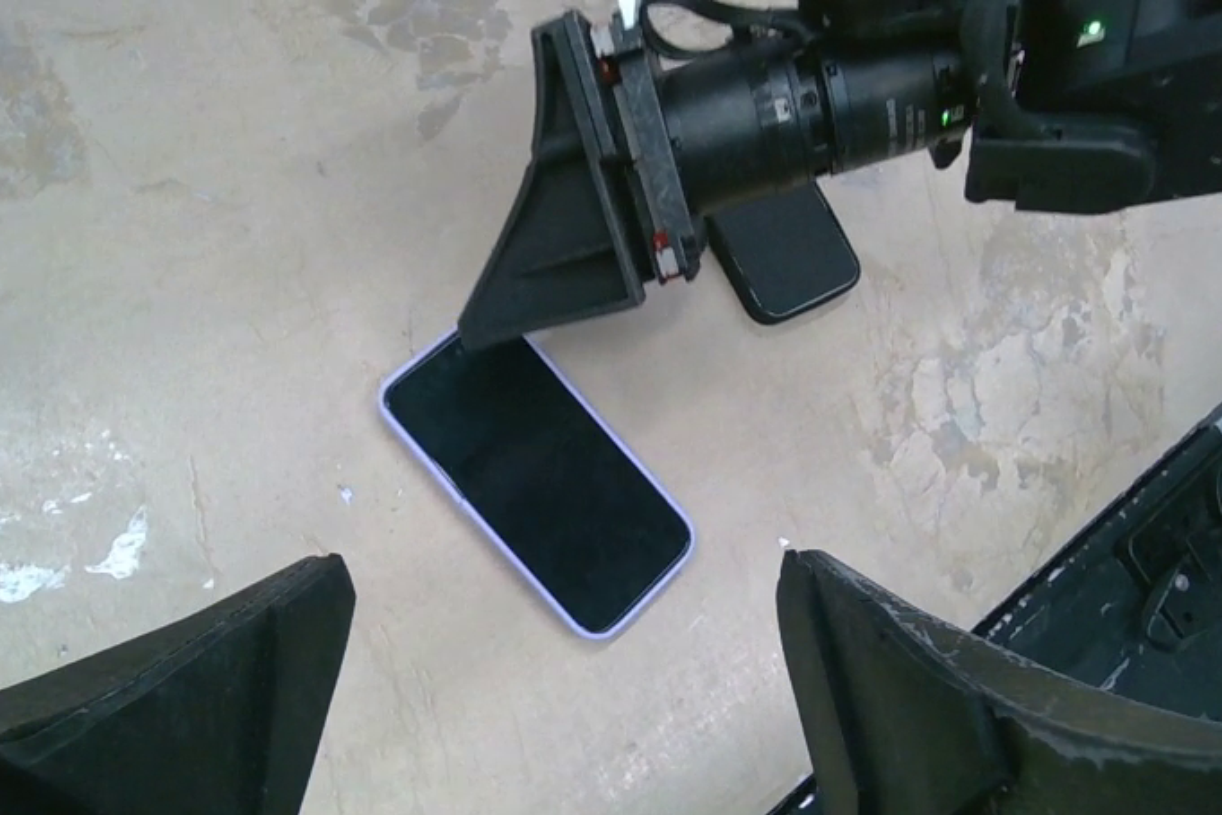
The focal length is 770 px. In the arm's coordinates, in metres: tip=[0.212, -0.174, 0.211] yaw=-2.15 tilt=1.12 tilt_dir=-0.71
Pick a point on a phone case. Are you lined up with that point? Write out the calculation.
Phone case: at (593, 636)
Going straight down, the gripper lands at: (465, 615)
Offset right in the image ≈ 0.055 m
Offset up in the image ≈ -0.009 m
Image right, in the arm's axes = (cos(yaw), sin(yaw)) = (cos(-2.15), sin(-2.15)) = (-0.547, -0.837)
Image up, in the arm's axes = (-sin(yaw), cos(yaw)) = (0.837, -0.547)
Move = offset right × image right + offset up × image up = 0.055 × (-0.547, -0.837) + (-0.009) × (0.837, -0.547) = (-0.038, -0.041) m
New position = tip + move = (0.212, -0.174) + (-0.038, -0.041) = (0.174, -0.215) m
Distance to move = √((-0.038)² + (-0.041)²) = 0.056 m
Lined up (within 0.02 m)? 0.056 ≥ 0.02, so no
